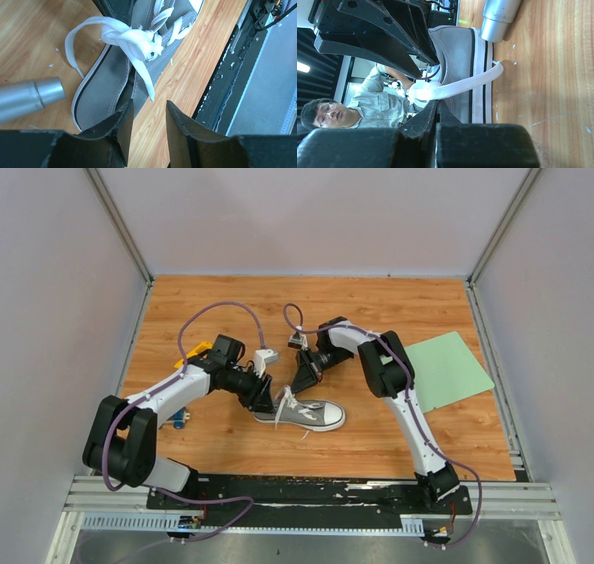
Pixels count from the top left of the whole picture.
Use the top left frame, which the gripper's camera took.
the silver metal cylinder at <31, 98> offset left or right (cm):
left: 10.6
